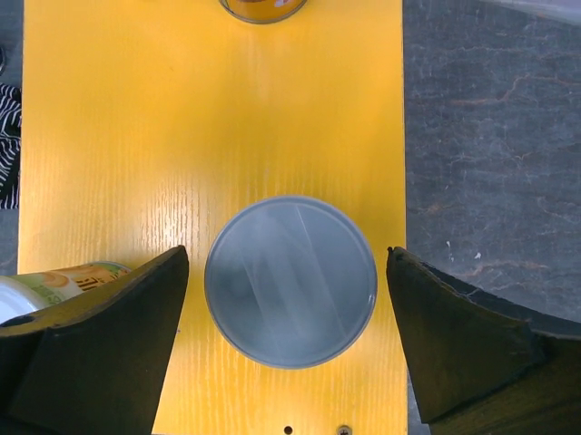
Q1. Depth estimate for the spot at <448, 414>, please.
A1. Approx. 9.3 cm.

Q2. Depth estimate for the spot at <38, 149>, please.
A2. Approx. 22.0 cm.

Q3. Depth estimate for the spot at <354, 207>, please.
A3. Approx. 20.6 cm.

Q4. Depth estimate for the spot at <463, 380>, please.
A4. Approx. 8.5 cm.

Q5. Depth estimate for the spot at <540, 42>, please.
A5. Approx. 53.8 cm.

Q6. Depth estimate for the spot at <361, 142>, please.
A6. Approx. 20.7 cm.

